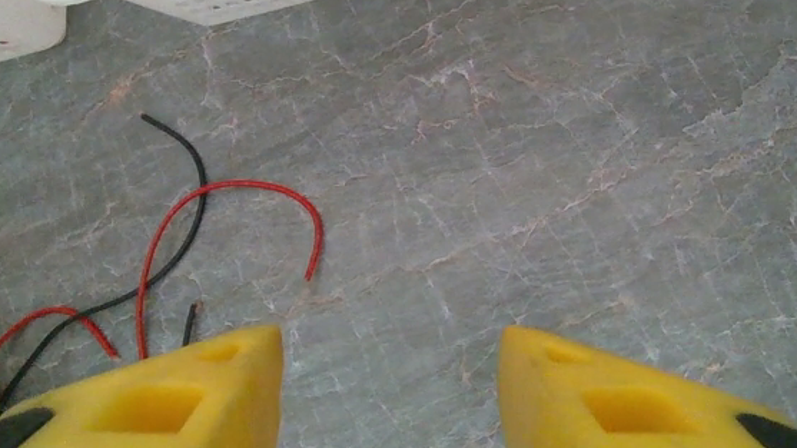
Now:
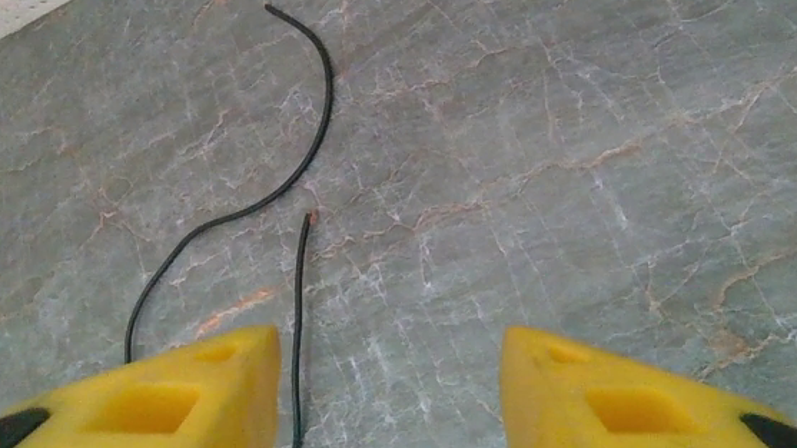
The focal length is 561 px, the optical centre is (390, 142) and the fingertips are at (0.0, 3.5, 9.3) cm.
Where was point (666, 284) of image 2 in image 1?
[474, 359]
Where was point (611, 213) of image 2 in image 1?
[438, 307]
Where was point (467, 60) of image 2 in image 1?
[335, 180]
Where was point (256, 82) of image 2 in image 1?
[147, 179]
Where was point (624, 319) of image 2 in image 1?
[445, 387]
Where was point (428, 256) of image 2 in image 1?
[297, 340]
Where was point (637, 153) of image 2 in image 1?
[457, 262]
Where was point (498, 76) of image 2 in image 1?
[359, 195]
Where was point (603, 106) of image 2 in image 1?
[435, 225]
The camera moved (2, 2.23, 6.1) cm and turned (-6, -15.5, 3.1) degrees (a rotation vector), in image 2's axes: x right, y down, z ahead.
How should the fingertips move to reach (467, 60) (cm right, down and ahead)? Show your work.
Match in image 1: (335, 180)
Lens distortion: small
Without the rotation = (335, 180) rotated by (6, 15.5, -3.1) degrees = (489, 120)
Parallax in y = 120 - 60 = 60 px
Pixels from centre = 120 - 142 = -22 px
Depth = (focal length * move down - pixels from centre * move ahead) / parallax = (561 * 2.23 - (-22) * 6.1) / 60 = (1251.03 - (-134.2)) / 60 = 1385.23 / 60 = 23.1 cm
Right of the camera = (x - centre x) * depth / focal length = (467 - 390) * 23.1 / 561 = 3.2 cm
Down from the camera = (y - centre y) * depth / focal length = (60 - 142) * 23.1 / 561 = -3.4 cm
From the fingertips = (right, down, depth) - fingertips = (3.2, -3.4, 23.1) - (0.0, 3.5, 9.3) = (3.2, -6.9, 13.8) cm
Would closing now pinch that exact spot? no
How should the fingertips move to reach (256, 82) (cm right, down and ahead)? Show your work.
Match in image 1: (147, 179)
Lens distortion: small
Without the rotation = (147, 179) rotated by (6, 15.5, -3.1) degrees = (313, 127)
Parallax in x = 313 - 256 = 57 px
Pixels from centre = 313 - 390 = -77 px
Depth = (focal length * move right - pixels from centre * move ahead) / parallax = (561 * 2 - (-77) * 6.1) / 57 = (1122 - (-469.7)) / 57 = 1591.7 / 57 = 27.9 cm
Right of the camera = (x - centre x) * depth / focal length = (256 - 390) * 27.9 / 561 = -6.7 cm
Down from the camera = (y - centre y) * depth / focal length = (82 - 142) * 27.9 / 561 = -3.0 cm
From the fingertips = (right, down, depth) - fingertips = (-6.7, -3.0, 27.9) - (0.0, 3.5, 9.3) = (-6.7, -6.5, 18.6) cm
Would closing now pinch that exact spot? no
